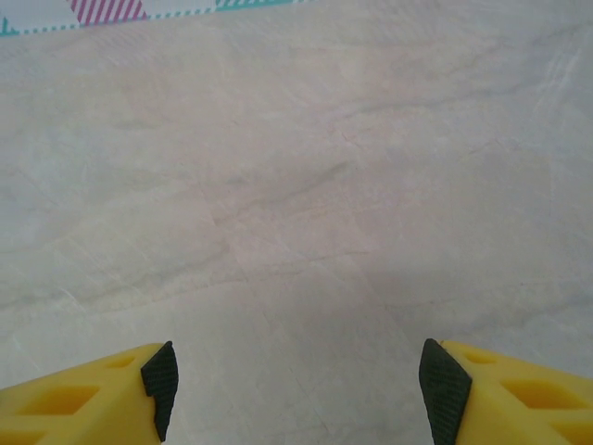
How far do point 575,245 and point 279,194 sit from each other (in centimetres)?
16.9

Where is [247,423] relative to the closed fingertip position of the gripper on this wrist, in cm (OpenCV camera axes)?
(-2.1, 5.5, 7.0)

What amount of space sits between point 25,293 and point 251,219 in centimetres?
14.3

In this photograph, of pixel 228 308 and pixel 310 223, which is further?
pixel 310 223

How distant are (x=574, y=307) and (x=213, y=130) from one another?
25.3 cm

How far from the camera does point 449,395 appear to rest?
0.251ft

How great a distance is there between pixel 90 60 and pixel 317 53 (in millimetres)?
234

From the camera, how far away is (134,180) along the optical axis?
10.30 inches

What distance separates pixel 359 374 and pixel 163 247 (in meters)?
0.135

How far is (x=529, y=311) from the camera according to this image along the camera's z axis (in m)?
0.176

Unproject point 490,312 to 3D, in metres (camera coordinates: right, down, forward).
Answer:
(0.098, 0.044, 0.178)

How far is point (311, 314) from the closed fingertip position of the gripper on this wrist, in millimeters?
97

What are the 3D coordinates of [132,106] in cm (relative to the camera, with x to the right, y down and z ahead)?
(-13.9, -10.2, 31.5)

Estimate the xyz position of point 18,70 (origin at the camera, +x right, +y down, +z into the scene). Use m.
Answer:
(-0.287, -0.160, 0.377)

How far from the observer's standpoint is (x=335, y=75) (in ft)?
1.004

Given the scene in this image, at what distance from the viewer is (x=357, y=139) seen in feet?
0.848

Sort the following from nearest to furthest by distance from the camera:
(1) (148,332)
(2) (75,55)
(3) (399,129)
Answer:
(1) (148,332)
(3) (399,129)
(2) (75,55)

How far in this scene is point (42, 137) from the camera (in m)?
0.305

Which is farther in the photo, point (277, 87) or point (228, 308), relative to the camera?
point (277, 87)

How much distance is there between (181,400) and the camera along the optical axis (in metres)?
0.171

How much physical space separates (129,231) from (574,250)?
10.21 inches

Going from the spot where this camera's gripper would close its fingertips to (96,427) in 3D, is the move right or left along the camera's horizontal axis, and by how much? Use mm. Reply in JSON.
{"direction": "left", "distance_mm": 33}

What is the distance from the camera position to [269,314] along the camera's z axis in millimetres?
191

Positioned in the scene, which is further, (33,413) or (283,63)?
(283,63)

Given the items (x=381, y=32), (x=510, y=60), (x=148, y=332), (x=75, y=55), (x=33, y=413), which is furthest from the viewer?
(x=75, y=55)

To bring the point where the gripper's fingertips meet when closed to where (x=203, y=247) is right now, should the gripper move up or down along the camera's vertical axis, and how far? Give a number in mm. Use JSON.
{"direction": "up", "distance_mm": 21}

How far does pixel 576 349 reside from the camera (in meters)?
0.165
